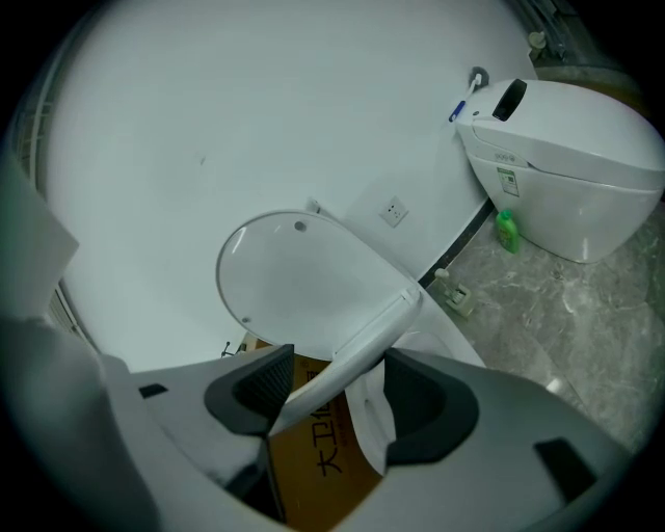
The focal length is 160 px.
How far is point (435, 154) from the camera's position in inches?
16.78

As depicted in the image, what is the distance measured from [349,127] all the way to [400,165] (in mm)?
202

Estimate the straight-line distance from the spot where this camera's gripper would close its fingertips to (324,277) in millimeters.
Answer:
210

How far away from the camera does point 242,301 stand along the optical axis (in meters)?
0.322

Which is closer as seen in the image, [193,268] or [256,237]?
[256,237]

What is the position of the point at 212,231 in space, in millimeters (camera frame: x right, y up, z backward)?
(-407, 126, -436)

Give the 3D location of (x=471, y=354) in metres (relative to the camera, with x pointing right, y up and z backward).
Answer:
(0.249, -0.157, -0.213)

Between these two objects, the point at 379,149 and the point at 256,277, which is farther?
the point at 379,149

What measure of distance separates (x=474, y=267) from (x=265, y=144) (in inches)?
36.69

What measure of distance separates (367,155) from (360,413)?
71.9 cm

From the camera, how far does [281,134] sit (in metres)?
0.341

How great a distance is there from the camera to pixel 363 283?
329 millimetres

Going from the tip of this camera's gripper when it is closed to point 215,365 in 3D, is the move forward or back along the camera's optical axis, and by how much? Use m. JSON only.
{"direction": "back", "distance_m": 0.052}

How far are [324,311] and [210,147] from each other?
0.560 meters

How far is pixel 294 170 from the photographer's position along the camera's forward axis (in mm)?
402

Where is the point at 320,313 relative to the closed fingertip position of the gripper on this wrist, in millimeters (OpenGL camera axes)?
(-28, -51, -253)

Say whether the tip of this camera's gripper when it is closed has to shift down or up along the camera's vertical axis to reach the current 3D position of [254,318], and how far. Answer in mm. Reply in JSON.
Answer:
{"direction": "down", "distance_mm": 67}

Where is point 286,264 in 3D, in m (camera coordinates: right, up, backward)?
(-0.093, 0.009, -0.289)

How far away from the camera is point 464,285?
0.595 meters

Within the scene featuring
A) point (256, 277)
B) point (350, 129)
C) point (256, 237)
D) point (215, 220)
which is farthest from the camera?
point (215, 220)

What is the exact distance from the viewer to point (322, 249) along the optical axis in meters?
0.282

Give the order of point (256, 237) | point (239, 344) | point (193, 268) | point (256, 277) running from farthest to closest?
point (239, 344) > point (193, 268) > point (256, 277) > point (256, 237)

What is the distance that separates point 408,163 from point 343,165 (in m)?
0.226

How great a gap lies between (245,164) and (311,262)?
36.1cm

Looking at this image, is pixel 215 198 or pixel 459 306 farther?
pixel 459 306

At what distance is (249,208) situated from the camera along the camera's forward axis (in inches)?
16.87

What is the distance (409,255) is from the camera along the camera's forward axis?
2.053 feet
